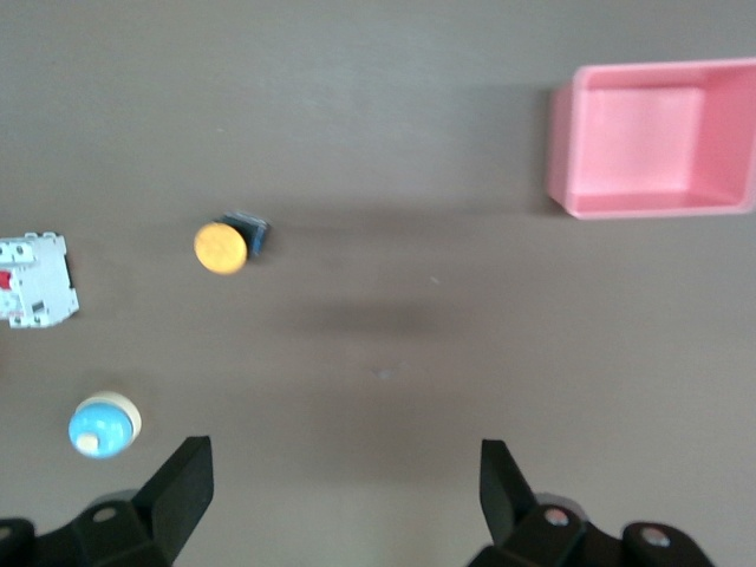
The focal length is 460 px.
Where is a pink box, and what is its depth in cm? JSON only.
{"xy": [649, 135], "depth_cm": 40.6}
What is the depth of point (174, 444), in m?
0.492
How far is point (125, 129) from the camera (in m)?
0.400
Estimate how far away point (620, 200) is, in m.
0.395
